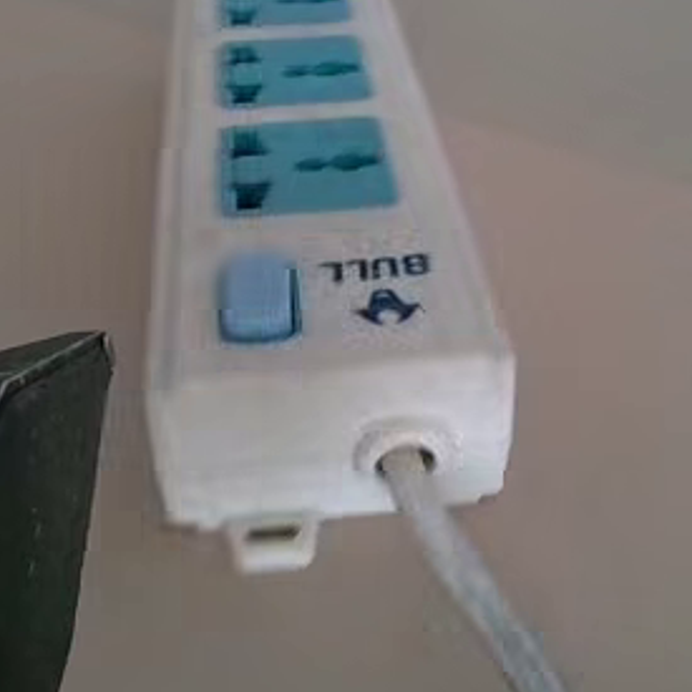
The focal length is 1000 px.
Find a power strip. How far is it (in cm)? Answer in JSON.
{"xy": [328, 338], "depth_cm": 16.0}
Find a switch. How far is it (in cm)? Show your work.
Pixel: (255, 280)
Edges: (220, 298), (298, 298)
Apparent span = 298 − 220 = 78 px
Actual span ≈ 1.3 cm
Distance from the camera = focal length × actual span / apparent span = 1000 × 1.3 / 78 = 16.7 cm
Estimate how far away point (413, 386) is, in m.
0.158
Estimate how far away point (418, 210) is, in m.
0.187
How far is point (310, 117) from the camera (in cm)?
21.6
